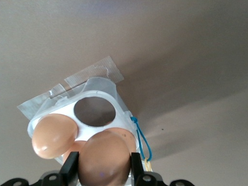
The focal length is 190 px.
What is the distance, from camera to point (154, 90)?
205 millimetres

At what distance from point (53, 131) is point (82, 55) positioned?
0.08 meters

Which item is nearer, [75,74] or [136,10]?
[136,10]

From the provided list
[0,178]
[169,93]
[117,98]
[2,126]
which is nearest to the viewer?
[117,98]

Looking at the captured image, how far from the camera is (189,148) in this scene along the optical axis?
0.25 metres

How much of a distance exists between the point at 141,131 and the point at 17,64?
0.16m

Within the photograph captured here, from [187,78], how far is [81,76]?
111 mm

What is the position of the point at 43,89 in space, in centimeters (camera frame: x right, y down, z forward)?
(-9.0, -0.4, 20.6)

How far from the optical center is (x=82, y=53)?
0.599 feet

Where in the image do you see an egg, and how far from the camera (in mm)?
(102, 164), 137 mm

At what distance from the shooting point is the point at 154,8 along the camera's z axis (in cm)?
16.0

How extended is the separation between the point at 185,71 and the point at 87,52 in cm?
10.1

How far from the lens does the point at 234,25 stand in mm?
168

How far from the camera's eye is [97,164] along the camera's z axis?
0.14 meters

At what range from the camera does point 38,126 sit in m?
0.17

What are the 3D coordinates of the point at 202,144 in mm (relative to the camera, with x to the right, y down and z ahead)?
(105, 69, 250)

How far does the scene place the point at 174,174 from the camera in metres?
0.28
